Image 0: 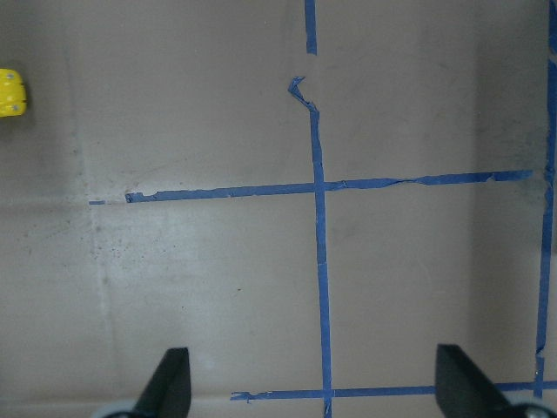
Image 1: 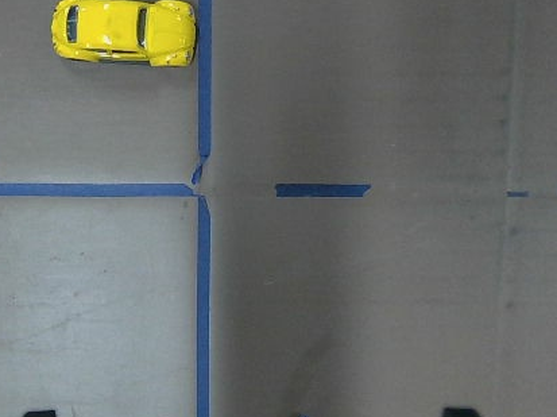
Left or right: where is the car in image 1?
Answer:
left
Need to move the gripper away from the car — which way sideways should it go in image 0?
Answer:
right
